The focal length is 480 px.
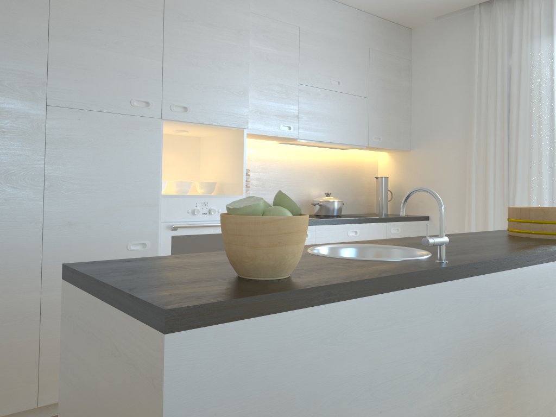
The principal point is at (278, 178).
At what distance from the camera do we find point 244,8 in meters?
3.08

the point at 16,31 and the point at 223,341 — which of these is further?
the point at 16,31

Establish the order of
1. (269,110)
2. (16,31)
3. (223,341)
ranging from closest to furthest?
(223,341), (16,31), (269,110)

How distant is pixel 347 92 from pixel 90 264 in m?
3.07

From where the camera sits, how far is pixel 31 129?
2.30m

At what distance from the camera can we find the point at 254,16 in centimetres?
338

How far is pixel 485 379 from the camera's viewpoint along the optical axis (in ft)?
4.60

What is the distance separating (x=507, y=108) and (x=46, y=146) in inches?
128

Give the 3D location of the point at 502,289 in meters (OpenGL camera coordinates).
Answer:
(0.69, -0.34, -1.47)

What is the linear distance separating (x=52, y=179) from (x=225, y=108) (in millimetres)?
1088

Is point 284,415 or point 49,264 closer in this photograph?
point 284,415

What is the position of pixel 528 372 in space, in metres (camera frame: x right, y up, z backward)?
(0.82, -0.64, -1.57)

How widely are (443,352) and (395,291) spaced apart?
0.28 meters

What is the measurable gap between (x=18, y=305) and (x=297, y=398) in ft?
5.95

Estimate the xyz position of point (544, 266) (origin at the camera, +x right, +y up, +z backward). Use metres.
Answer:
(0.92, -0.30, -1.66)

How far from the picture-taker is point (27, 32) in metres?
2.29

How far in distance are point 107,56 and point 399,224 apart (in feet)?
8.73

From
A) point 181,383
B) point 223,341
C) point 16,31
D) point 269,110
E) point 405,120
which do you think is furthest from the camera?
point 405,120

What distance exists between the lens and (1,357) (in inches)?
86.7

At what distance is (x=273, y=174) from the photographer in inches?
156

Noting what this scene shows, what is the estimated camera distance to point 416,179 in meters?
4.44

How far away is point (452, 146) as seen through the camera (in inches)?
164

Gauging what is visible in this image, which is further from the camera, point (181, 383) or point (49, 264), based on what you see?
point (49, 264)
